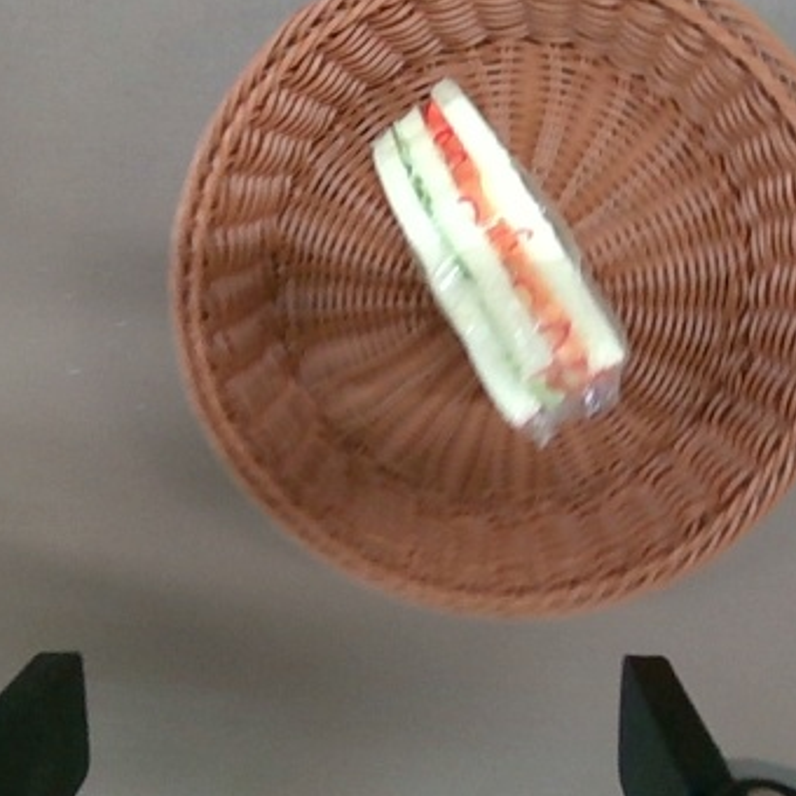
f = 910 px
If your backpack had only a little room left, which would be harder to squeeze in: the round reddish-brown basket seen at (261, 342) or the sandwich?
a. the sandwich
b. the round reddish-brown basket
b.
From one position equally far from both, which of the sandwich or the round reddish-brown basket seen at (261, 342) would still fit entirely in the frame at a tighter zoom?
a. the round reddish-brown basket
b. the sandwich
b.
